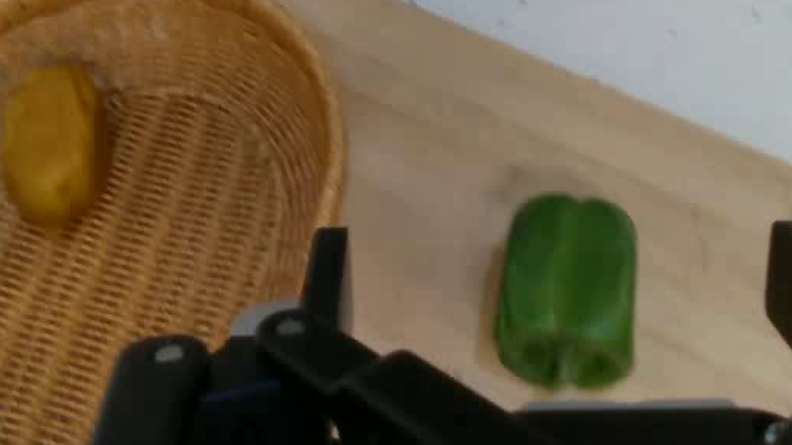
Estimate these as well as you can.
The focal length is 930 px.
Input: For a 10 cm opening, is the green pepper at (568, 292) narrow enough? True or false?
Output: True.
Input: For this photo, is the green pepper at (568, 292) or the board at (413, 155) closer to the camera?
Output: green pepper
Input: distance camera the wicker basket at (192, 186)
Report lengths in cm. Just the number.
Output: 53.3
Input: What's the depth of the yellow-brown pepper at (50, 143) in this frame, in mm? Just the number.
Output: 492
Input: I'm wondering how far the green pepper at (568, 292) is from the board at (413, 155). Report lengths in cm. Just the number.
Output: 14.1
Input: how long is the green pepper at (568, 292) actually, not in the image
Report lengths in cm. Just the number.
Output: 9.0
